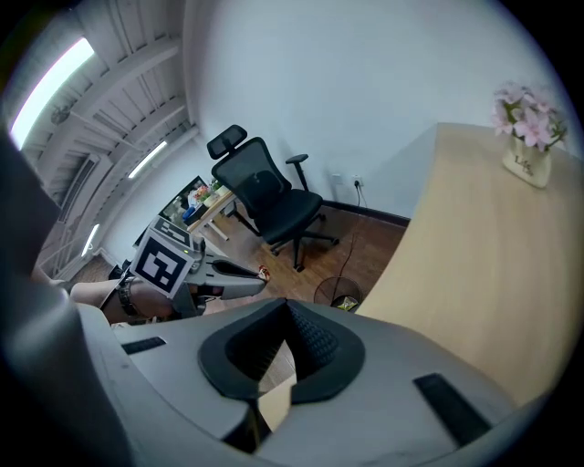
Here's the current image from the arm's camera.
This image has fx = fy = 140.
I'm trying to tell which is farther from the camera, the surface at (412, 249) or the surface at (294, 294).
The surface at (294, 294).
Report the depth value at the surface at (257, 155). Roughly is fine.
About 106cm.
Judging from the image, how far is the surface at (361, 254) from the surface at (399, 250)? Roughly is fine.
About 89cm.
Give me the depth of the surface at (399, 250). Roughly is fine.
About 16cm.
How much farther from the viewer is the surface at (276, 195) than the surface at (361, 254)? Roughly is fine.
About 27cm.
